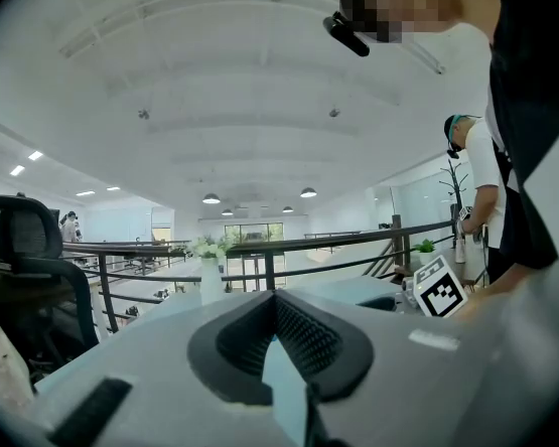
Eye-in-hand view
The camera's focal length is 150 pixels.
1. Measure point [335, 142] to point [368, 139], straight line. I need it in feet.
3.1
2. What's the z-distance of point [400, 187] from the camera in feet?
14.8
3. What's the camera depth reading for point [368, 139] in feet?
12.3
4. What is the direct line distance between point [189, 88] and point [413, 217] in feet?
22.0
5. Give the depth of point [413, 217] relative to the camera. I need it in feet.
13.3
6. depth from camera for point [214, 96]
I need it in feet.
7.4
